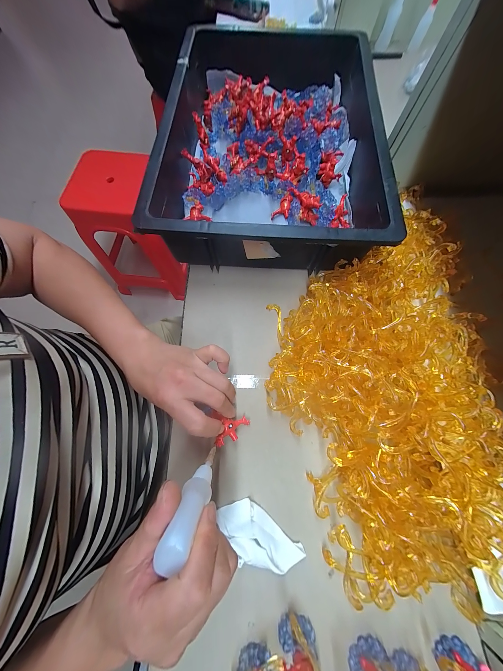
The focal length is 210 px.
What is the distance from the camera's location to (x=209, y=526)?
5.69 inches

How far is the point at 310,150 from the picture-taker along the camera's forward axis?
14.66 inches

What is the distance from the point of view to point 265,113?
33.3 cm

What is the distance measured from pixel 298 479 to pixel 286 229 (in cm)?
28.6

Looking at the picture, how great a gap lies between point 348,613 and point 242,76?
794 millimetres

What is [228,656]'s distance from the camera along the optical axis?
204mm

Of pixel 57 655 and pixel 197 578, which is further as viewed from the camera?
pixel 57 655

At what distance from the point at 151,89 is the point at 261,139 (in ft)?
4.17

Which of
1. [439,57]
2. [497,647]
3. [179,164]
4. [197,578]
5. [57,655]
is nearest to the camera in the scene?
[197,578]

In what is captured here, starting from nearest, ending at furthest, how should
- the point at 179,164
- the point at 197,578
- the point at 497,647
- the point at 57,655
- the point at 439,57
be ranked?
the point at 197,578, the point at 57,655, the point at 497,647, the point at 439,57, the point at 179,164

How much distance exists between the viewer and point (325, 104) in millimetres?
401

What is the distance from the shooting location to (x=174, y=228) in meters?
0.23

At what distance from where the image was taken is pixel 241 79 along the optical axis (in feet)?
1.29

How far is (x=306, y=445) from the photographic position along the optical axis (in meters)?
0.26

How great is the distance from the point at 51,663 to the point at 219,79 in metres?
0.83

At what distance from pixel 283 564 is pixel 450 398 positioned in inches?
9.74

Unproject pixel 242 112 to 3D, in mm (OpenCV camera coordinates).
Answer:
(-16, -377, 358)

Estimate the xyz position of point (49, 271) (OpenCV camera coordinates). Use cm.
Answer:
(-24.0, -7.6, 25.2)

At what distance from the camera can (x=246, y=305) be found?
30.9 centimetres

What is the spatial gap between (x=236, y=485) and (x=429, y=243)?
0.40 meters

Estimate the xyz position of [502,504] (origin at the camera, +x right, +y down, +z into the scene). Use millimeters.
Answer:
(258, 174, 218)

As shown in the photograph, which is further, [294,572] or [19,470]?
[294,572]

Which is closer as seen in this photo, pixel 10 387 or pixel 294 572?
pixel 10 387
